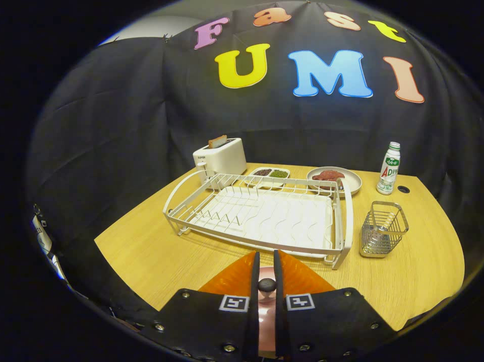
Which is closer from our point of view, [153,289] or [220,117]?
[153,289]

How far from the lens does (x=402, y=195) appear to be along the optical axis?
0.367 metres

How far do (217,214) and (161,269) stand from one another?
0.785 ft

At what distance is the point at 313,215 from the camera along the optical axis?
390 millimetres

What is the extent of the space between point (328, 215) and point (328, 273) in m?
0.191

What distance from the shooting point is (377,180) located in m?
0.496

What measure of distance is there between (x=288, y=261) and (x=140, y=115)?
101.8 centimetres

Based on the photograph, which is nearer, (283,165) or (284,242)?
(284,242)

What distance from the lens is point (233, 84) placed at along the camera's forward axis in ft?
2.237

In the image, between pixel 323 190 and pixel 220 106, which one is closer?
pixel 323 190

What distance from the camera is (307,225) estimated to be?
35.8cm

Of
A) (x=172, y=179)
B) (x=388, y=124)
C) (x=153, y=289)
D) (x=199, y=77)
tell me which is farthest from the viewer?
(x=172, y=179)

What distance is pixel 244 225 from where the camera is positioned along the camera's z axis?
0.398 m

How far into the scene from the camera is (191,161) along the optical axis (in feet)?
3.308

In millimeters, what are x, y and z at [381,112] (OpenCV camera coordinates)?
(561, -349, 445)

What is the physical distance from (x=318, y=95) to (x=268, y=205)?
560 mm

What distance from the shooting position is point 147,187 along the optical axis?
87.7 cm

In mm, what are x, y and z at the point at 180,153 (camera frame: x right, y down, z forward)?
(-411, -206, 1018)

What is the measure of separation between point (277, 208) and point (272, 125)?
1.544 feet

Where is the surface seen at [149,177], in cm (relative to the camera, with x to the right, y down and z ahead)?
(-56.0, -3.1, 88.4)

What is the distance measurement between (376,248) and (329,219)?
16.1 cm

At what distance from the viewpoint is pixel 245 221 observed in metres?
0.414

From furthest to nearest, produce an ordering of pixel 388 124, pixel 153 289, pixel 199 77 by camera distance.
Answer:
1. pixel 199 77
2. pixel 388 124
3. pixel 153 289
